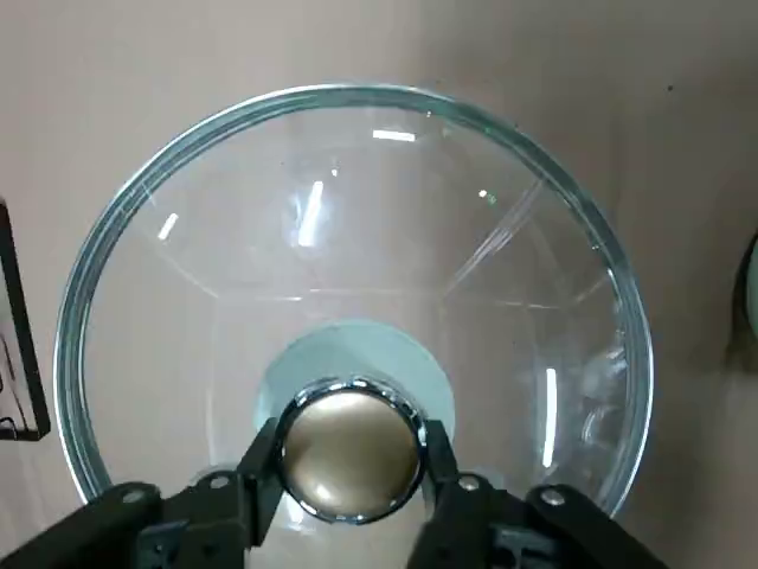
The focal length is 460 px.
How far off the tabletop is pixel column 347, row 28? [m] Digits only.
0.00
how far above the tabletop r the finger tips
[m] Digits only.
0.24
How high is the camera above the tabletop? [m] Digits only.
0.38
